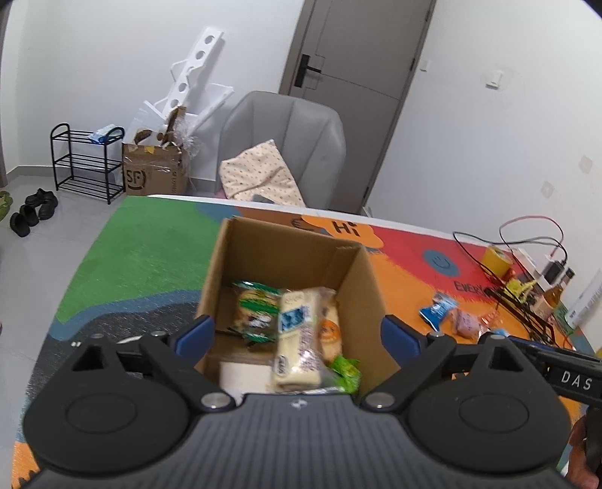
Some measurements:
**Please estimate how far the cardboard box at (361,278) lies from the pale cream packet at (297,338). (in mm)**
100 mm

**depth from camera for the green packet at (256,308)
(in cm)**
29.0 cm

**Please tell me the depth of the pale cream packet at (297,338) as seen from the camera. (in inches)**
9.3 in

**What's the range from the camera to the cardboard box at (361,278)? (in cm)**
29.3 cm

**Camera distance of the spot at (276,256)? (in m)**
0.316 m

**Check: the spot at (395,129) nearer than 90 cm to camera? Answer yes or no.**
No

